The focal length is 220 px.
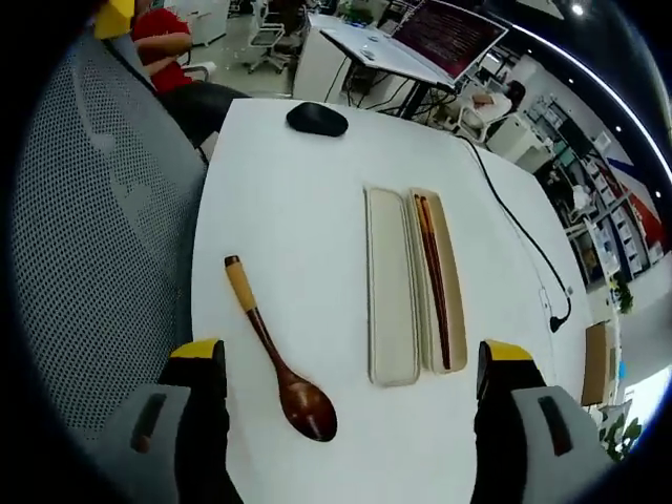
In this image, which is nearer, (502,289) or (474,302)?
(474,302)

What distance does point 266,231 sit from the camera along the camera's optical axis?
0.718 ft

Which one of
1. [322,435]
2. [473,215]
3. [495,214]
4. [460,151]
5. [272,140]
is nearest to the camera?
[322,435]

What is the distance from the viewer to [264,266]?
20.2 cm

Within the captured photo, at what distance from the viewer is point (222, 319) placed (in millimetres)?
165

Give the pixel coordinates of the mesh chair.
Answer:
[95, 231]

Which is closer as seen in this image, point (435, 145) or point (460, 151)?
point (435, 145)

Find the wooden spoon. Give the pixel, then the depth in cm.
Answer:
(275, 353), 16.3 cm

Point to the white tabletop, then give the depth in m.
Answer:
(315,189), 0.264 m

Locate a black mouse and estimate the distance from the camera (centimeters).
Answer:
(317, 119), 30.4 centimeters

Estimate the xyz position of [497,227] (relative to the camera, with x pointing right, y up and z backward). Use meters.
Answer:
(0.297, 0.035, -0.368)

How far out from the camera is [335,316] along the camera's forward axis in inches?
7.91

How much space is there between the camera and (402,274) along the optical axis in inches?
9.64

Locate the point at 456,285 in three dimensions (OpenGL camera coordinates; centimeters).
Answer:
(13.1, -4.8, -24.2)

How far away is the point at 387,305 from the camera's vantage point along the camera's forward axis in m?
0.22

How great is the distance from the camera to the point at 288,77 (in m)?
1.92

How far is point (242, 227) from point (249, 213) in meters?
0.02

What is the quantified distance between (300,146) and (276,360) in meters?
0.27

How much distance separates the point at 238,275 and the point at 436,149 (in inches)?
17.47

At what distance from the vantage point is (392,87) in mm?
1662

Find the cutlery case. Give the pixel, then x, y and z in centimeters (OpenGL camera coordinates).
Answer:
(420, 286), at (8.4, -4.7, -24.3)

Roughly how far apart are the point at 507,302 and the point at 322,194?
1.082ft
